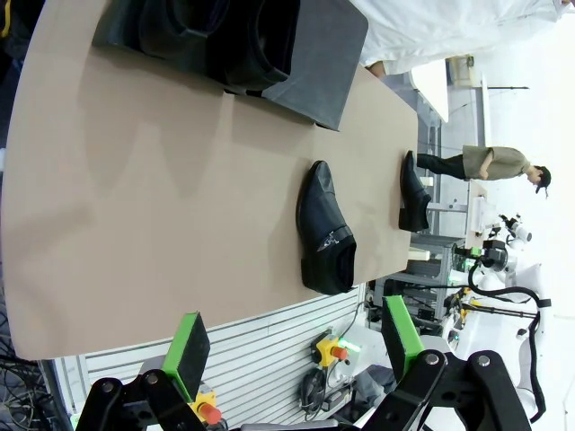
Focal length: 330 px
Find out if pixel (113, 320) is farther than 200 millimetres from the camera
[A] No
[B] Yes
B

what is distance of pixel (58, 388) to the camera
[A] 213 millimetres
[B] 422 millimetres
B

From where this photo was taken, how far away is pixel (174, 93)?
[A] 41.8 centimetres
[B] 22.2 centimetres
A

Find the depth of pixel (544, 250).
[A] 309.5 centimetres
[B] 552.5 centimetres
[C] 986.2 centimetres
A

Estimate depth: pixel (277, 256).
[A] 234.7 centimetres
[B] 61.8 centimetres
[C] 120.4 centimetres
B

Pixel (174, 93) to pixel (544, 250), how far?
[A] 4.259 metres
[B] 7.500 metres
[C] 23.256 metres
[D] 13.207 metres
A

